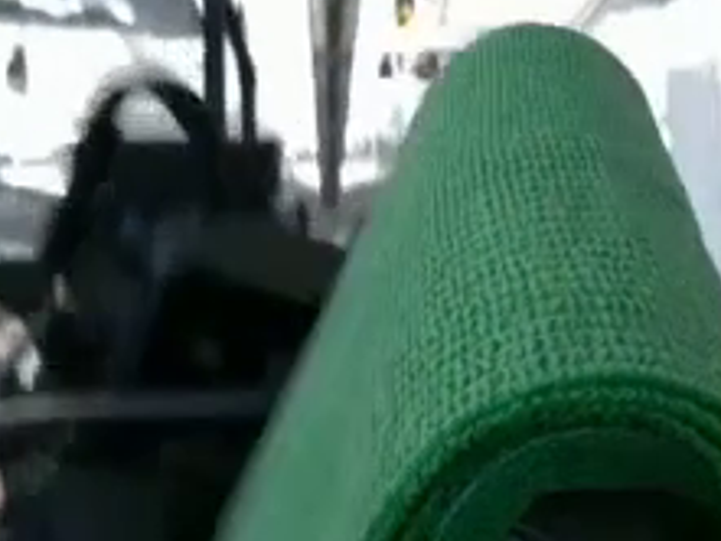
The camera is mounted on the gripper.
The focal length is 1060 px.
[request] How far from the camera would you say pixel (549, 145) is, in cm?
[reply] 12.0cm, roughly.
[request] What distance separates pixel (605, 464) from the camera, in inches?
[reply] 3.2in or so.
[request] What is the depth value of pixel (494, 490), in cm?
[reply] Pixel (494, 490) sits about 8.2cm away.
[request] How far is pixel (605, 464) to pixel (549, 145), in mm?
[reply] It comes to 49mm.
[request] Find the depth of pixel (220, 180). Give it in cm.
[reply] I'd say 31.0cm.
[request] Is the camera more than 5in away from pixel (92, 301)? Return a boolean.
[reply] true
